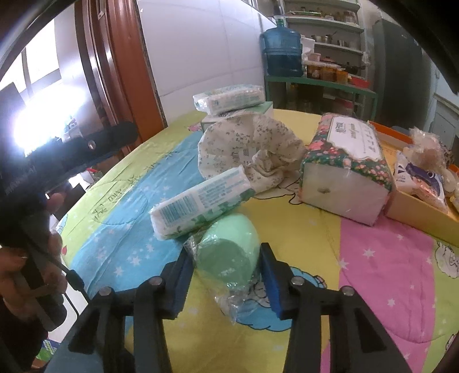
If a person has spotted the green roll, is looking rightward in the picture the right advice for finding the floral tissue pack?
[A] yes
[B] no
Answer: [A] yes
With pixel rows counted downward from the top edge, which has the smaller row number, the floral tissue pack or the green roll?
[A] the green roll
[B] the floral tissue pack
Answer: [B] the floral tissue pack
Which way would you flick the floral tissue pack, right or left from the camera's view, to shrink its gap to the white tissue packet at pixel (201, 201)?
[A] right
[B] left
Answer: [B] left
